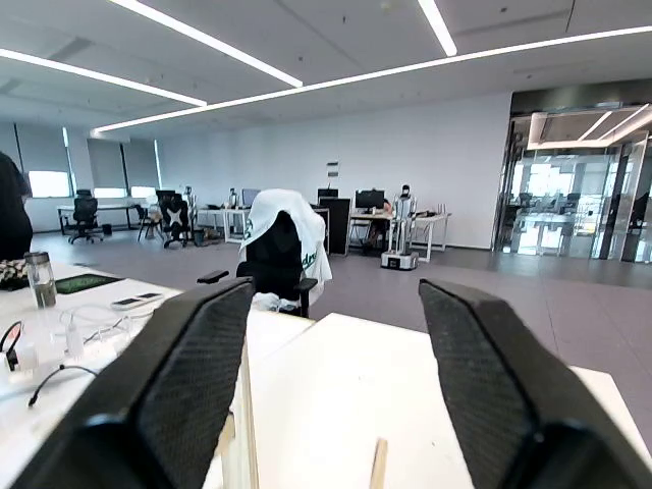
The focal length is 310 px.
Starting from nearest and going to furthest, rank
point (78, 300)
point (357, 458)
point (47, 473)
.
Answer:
point (47, 473), point (357, 458), point (78, 300)

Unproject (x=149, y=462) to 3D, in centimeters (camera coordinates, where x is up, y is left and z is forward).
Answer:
(-3.3, 3.1, 5.2)

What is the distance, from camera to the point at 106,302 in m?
0.929

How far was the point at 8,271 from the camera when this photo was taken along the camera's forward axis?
1.061m

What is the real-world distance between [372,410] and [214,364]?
51.7 centimetres

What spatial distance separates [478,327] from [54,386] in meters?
0.752

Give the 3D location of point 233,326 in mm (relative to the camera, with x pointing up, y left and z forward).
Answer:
(-16, 27, 84)

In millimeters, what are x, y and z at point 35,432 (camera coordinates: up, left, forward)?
(-246, 443, 452)

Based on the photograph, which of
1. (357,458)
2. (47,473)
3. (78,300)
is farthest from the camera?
(78,300)

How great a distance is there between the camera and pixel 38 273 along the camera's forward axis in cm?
88.2

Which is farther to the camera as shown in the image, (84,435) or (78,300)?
(78,300)

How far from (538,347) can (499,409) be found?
0.046 ft

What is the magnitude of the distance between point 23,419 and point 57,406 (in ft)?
0.145

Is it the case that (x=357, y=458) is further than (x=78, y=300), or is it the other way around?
(x=78, y=300)

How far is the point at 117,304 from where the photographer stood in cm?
92.2

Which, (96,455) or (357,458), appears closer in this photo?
(96,455)

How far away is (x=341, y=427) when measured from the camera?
19.23 inches

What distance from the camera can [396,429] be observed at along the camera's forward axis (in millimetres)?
490

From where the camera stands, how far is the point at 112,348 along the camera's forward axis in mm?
679

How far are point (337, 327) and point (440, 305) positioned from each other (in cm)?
75.8

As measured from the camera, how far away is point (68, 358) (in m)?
0.631

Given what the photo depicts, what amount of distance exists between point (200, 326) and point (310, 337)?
71.8cm

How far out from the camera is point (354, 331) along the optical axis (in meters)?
0.804
